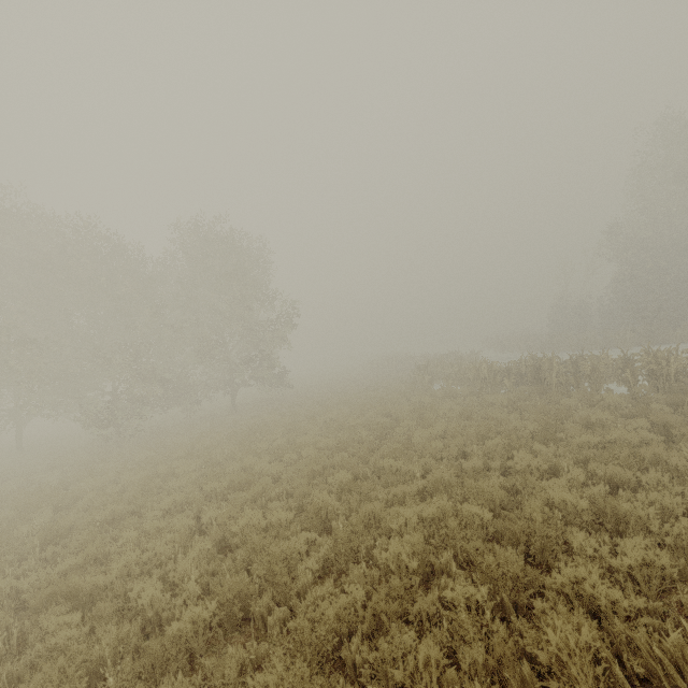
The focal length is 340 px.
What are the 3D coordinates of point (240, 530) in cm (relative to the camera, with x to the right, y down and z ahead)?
(-213, 382, 705)

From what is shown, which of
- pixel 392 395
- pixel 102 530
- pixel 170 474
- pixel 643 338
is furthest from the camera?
pixel 643 338

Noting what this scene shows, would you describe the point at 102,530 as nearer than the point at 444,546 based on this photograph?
No

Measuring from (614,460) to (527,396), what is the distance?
734 centimetres

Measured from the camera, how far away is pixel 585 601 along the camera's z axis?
4.20 m

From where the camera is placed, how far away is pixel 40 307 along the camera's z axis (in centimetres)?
1905

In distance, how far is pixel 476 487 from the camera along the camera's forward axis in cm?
731

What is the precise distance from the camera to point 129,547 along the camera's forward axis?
7410 millimetres

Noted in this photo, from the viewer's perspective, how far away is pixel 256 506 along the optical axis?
851cm

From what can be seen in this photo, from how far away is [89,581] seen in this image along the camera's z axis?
5.98 meters

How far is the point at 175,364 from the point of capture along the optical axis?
2603 cm

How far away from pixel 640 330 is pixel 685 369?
17.5 m

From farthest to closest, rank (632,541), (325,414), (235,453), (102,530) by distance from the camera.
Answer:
(325,414) > (235,453) > (102,530) > (632,541)

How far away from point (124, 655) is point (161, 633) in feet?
2.60

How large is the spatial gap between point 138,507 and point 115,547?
252 centimetres

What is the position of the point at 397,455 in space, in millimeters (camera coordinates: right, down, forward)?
(1541, 3222, 9961)

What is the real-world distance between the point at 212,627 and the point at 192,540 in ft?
7.70

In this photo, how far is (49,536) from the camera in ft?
27.2

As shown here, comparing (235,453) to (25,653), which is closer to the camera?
(25,653)

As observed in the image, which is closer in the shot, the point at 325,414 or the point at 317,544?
the point at 317,544

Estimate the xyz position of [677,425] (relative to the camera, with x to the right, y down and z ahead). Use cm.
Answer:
(885, 215, 912)

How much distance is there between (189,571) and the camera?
5.95m

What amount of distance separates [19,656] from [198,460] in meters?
7.58
